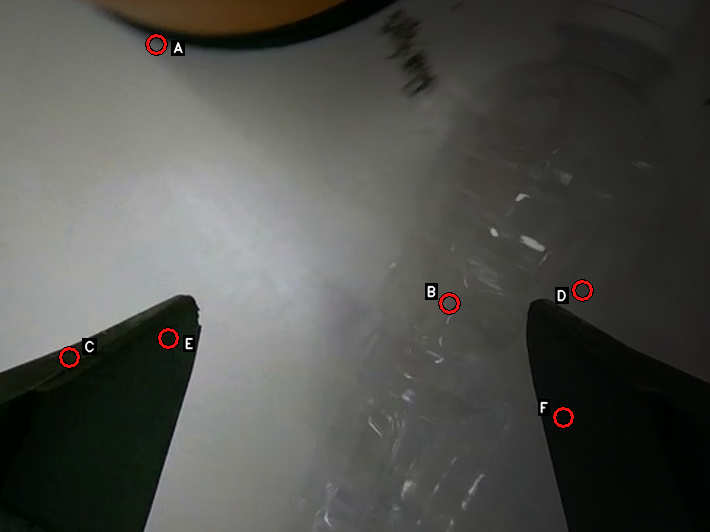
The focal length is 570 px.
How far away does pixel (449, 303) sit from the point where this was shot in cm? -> 21.0 centimeters
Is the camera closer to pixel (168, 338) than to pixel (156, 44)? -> yep
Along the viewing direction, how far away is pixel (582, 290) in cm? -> 19.5 centimeters
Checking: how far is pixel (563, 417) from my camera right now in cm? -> 11.8 centimeters
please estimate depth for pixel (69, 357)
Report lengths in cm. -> 10.4 centimeters
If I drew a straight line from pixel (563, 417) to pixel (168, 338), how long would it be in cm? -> 8.9 centimeters
